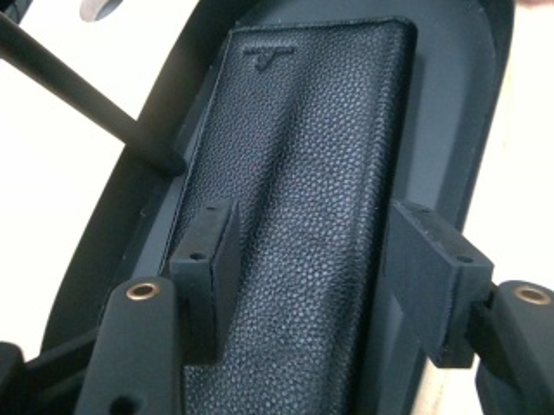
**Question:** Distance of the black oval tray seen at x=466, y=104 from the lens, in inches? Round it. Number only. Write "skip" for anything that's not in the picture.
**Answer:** 7

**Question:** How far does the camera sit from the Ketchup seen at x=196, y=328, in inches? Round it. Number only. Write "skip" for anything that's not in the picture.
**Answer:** skip

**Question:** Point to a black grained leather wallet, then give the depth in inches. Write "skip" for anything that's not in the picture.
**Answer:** x=300, y=130, 7 inches

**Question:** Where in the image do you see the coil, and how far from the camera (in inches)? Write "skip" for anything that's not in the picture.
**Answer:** skip

